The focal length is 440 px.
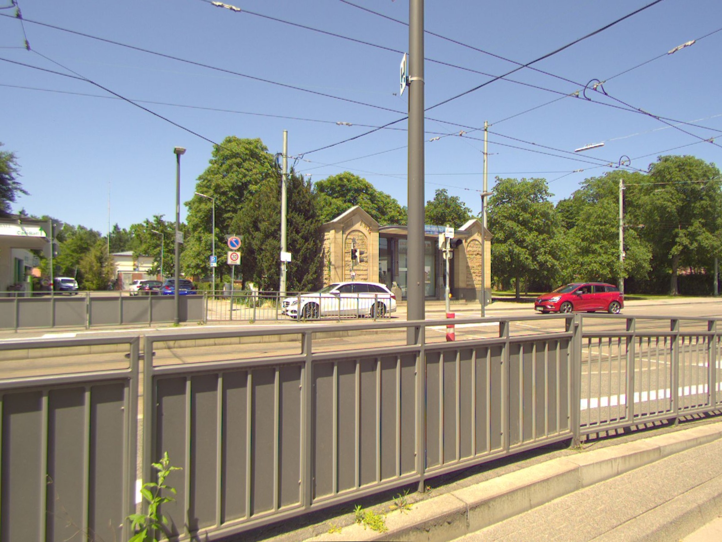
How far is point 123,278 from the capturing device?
65.2 metres

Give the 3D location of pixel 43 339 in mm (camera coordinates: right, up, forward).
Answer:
(-6062, -1260, 8496)

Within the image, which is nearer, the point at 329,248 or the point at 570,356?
the point at 570,356

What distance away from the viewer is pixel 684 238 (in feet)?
145

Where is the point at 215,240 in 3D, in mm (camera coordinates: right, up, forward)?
(-11828, 2349, 36167)

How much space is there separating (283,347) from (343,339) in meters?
1.87

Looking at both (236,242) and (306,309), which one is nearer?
(306,309)

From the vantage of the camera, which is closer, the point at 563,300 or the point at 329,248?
the point at 563,300

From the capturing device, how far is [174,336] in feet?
32.0

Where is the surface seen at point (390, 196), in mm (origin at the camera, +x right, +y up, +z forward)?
(3232, 7894, 49330)

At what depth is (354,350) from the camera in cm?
929

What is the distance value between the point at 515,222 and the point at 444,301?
10407 millimetres

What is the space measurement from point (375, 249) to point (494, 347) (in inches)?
628

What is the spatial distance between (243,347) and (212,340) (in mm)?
975

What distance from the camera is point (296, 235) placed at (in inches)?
934

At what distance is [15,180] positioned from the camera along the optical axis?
1087 inches

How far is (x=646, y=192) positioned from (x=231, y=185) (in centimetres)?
3956

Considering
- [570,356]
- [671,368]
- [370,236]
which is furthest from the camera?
[370,236]

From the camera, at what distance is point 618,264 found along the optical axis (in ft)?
129

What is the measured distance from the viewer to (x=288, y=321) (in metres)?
12.9

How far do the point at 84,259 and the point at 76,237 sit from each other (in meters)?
4.30

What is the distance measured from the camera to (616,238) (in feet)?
128

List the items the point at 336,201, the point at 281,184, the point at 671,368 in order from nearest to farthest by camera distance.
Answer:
the point at 671,368, the point at 281,184, the point at 336,201
